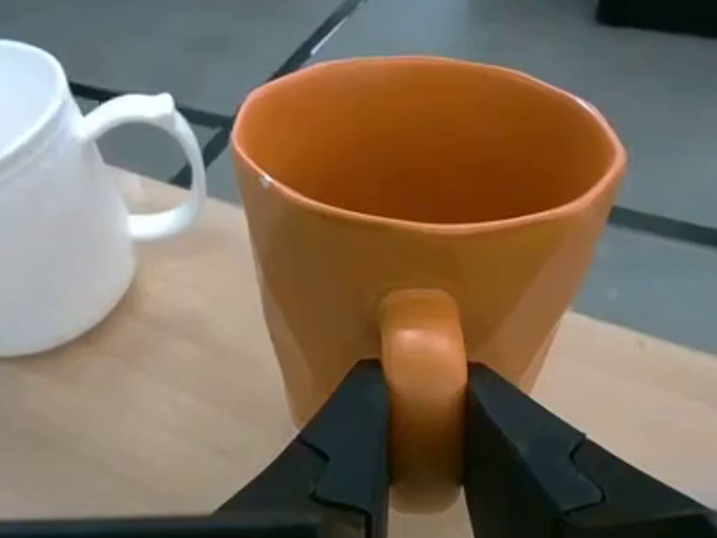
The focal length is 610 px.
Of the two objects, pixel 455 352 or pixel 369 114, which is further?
pixel 369 114

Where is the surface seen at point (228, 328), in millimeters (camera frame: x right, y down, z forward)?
(-52, 24, 241)

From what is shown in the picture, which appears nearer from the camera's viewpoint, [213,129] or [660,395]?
[660,395]

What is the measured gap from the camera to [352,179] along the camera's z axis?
0.168 metres

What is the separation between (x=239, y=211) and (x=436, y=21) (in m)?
2.232

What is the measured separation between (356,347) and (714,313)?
1.446 m

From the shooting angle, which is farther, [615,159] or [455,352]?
[615,159]

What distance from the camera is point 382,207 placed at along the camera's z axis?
175 mm

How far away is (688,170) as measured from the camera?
5.353ft

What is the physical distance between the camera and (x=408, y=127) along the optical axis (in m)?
0.165

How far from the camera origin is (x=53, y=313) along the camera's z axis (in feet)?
0.737

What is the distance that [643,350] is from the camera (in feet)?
0.736

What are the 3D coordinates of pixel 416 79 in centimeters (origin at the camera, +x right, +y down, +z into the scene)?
(1.5, -5.0, 15.9)

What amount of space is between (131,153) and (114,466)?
1.885 meters

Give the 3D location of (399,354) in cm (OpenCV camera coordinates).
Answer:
(0.7, 1.4, 9.7)

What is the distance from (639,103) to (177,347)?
1.941 metres

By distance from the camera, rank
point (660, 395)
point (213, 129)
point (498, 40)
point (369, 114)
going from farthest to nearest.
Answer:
point (498, 40)
point (213, 129)
point (660, 395)
point (369, 114)

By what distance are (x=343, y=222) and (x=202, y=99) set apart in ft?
7.128

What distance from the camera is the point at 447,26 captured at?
2265mm

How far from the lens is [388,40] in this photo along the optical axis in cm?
223.3

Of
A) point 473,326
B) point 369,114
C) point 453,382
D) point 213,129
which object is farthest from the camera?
point 213,129

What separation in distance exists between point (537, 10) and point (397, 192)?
2.424 m

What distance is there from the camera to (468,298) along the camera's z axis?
0.358ft
